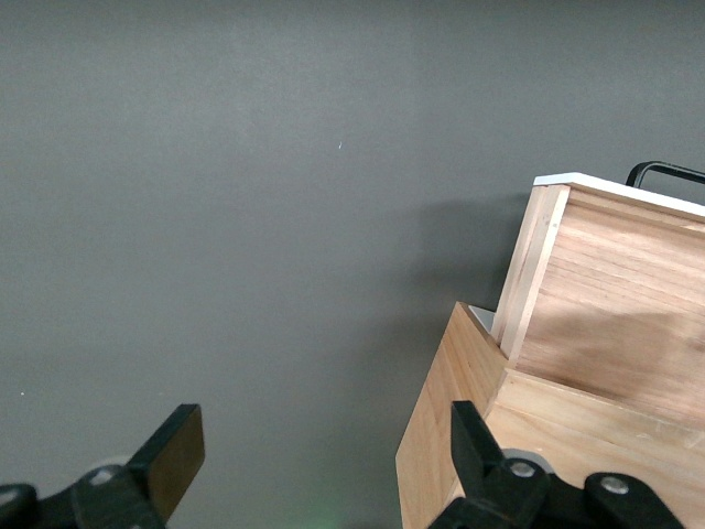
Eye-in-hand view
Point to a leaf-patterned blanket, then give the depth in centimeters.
I can't answer that: there isn't a leaf-patterned blanket in the photo.
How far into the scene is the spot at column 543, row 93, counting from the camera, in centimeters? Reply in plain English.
The range from the camera to the spot at column 543, row 93 is 51.2 centimeters.
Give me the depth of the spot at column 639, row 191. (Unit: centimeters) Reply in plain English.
The spot at column 639, row 191 is at a depth of 36.2 centimeters.
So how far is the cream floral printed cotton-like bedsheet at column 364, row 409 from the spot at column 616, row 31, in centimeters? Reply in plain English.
There isn't a cream floral printed cotton-like bedsheet in this view.
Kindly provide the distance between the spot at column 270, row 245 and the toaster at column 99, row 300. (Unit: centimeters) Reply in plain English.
I can't see the toaster here.
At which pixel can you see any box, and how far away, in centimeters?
column 442, row 442, 46.3 centimeters
